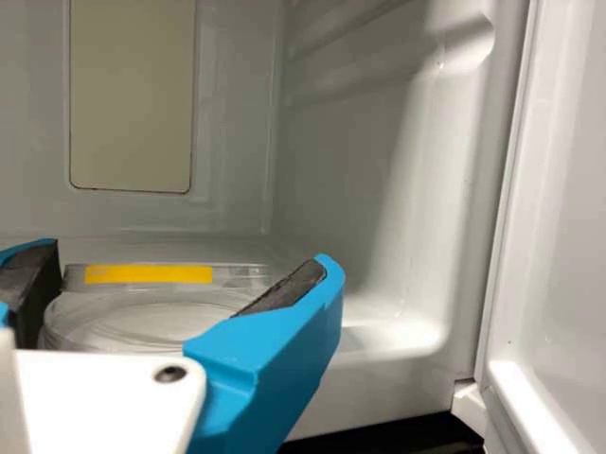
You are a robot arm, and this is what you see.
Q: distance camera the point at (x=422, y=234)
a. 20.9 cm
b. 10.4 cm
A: a.
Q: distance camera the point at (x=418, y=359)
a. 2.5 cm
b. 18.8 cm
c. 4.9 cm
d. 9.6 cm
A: b.
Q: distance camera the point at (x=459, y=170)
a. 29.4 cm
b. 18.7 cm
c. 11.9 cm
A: b.
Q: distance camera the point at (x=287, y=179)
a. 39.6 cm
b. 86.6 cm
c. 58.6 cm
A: a.
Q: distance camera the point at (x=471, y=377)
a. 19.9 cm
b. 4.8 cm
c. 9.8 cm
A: a.
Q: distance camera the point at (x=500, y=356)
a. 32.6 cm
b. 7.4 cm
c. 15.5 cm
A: c.
